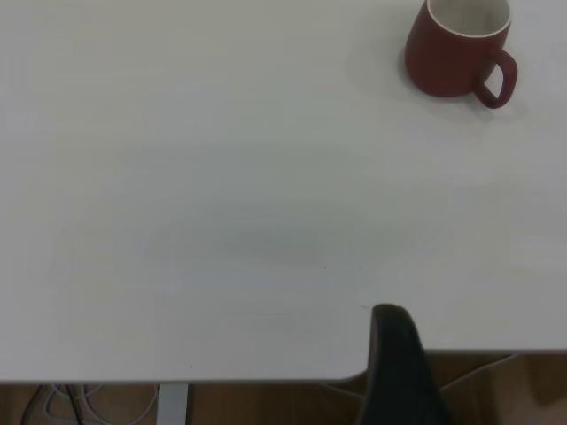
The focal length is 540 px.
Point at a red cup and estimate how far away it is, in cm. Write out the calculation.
Pixel: (457, 35)
Opposite edges: (405, 54), (508, 54)
Size in the image = 508 - 405 = 103 px
Actual size: about 10.1 cm
Depth = focal length * actual size / size in the image = 540 * 10.1 / 103 = 53.0 cm
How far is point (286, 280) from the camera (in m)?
0.489
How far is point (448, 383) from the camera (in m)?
1.268
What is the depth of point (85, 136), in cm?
54.3
